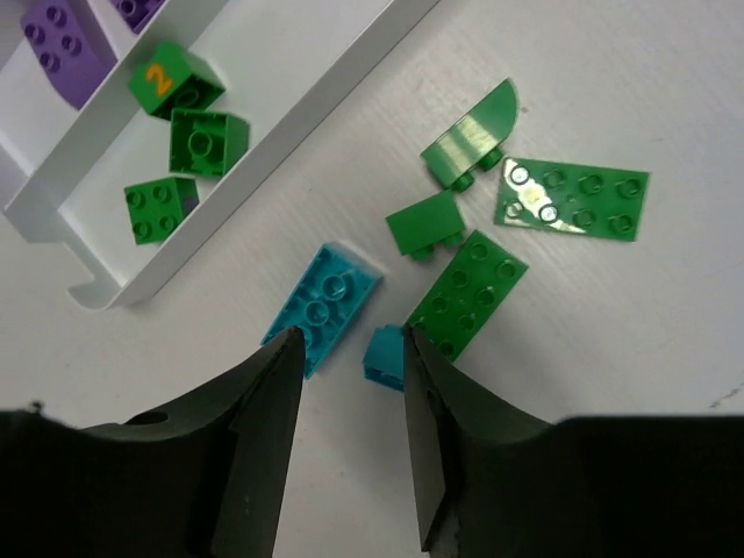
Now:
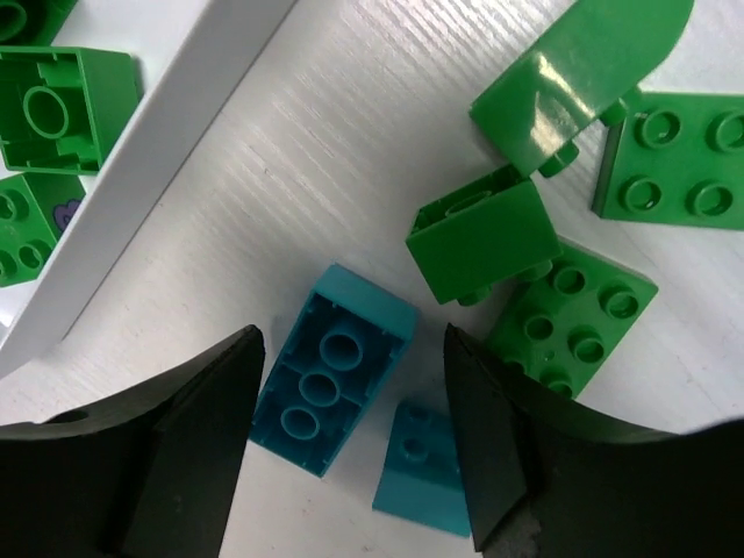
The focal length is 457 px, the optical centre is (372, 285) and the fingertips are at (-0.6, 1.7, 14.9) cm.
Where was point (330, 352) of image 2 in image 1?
[327, 288]
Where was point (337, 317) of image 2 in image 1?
[334, 265]
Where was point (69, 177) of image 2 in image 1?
[193, 183]
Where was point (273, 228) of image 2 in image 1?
[309, 224]
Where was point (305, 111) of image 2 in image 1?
[336, 159]
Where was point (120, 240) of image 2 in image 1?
[214, 225]
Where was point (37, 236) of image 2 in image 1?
[172, 213]
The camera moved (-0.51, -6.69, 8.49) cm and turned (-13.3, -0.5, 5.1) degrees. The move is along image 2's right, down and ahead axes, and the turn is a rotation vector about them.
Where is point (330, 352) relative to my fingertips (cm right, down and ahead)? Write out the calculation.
In image 1: (327, 288)
Lens distortion: small
With the camera's turn undone = (327, 288) rotated by (13.3, 0.5, -5.1) degrees = (326, 184)
Shift in y = 184 - 352 = -168 px
Pixels from centre = 184 - 285 = -101 px
Depth = (focal length · move down - pixels from centre · move ahead) / shift = (457 · (-6.69) - (-101) · 8.49) / (-168) = (-3057.33 - (-857.49)) / (-168) = -2199.84 / (-168) = 13.1 cm
Right of the camera = (x - centre x) · depth / focal length = (330 - 372) · 13.1 / 457 = -1.2 cm
Down from the camera = (y - centre y) · depth / focal length = (352 - 285) · 13.1 / 457 = 1.9 cm
Offset = (right, down, depth) - fingertips = (-1.2, 1.9, 13.1) - (-0.6, 1.7, 14.9) = (-0.6, 0.2, -1.8) cm
Is that point where the fingertips would close? maybe
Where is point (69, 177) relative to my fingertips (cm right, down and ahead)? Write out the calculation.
In image 1: (193, 183)
Lens distortion: small
With the camera's turn undone = (193, 183) rotated by (13.3, 0.5, -5.1) degrees = (170, 82)
Shift in x = 170 - 69 = 101 px
Pixels from centre = 170 - 372 = -202 px
Depth = (focal length · move right - pixels from centre · move ahead) / shift = (457 · (-0.51) - (-202) · 8.49) / 101 = (-233.07 - (-1714.98)) / 101 = 1481.91 / 101 = 14.7 cm
Right of the camera ≈ -9.9 cm
Down from the camera ≈ -3.5 cm
Offset = (right, down, depth) - fingertips = (-9.9, -3.5, 14.7) - (-0.6, 1.7, 14.9) = (-9.3, -5.2, -0.2) cm
Is that point where the fingertips would close? no
